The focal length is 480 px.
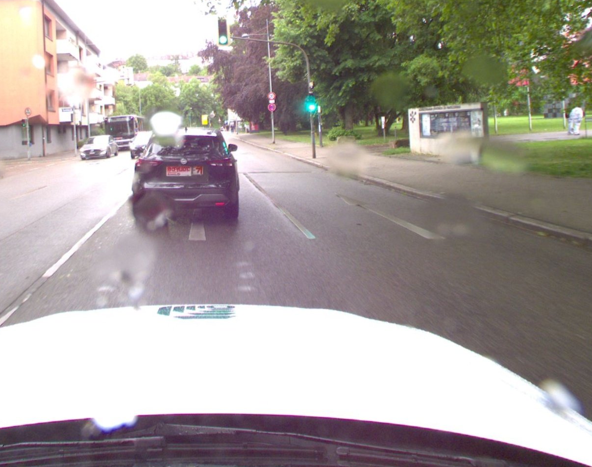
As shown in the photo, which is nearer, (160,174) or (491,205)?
(160,174)

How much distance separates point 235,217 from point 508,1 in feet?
47.8

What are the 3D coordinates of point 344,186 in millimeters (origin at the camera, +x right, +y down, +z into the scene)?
(1175, -1217, 12880)

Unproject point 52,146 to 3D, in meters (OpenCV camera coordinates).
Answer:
(-18.90, -6.30, 33.83)

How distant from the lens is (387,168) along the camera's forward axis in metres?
16.1

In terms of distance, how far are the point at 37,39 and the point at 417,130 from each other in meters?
25.1

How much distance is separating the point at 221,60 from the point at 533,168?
2183 inches

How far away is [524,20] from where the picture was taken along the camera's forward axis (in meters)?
18.5

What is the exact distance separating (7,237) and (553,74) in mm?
18847

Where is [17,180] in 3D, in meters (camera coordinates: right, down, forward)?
(-10.14, -1.67, 15.78)

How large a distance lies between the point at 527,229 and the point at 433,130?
474 inches

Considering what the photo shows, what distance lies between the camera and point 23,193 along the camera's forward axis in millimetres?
11798

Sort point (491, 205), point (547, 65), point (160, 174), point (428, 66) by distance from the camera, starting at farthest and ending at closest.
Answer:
point (428, 66) > point (547, 65) > point (491, 205) > point (160, 174)

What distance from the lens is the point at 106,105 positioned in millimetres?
62388

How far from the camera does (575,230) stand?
7354 mm

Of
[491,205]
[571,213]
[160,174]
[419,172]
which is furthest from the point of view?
[419,172]

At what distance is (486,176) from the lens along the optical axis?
1280 centimetres

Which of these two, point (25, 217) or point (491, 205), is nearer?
point (25, 217)

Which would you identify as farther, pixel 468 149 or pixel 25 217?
pixel 468 149

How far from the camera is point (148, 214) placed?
741cm

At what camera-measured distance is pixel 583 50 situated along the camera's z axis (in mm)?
17758

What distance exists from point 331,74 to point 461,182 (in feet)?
76.1

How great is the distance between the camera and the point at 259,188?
12395mm
